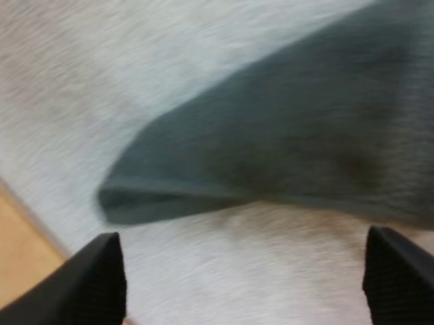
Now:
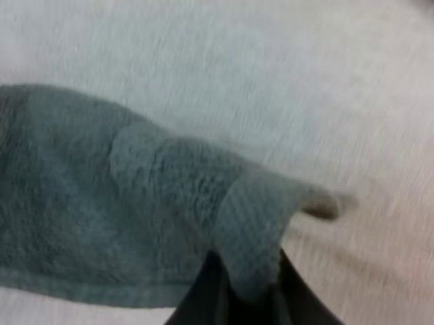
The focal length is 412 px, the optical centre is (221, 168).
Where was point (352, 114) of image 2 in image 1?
out of view
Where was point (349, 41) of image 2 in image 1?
out of view
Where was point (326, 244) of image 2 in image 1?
out of view
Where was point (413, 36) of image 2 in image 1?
out of view
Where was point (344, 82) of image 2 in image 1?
out of view
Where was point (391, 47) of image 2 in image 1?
out of view
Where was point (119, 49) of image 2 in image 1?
out of view
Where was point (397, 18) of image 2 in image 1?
out of view
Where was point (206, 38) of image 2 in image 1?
out of view
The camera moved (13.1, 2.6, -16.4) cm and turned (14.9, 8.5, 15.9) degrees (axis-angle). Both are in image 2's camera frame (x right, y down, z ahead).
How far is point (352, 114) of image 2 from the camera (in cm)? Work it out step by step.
Same point in image 1: out of view, so can't triangulate
Estimated depth ~ 42.3 cm
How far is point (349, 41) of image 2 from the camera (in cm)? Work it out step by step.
Same point in image 1: out of view, so can't triangulate
Estimated depth ~ 43.8 cm
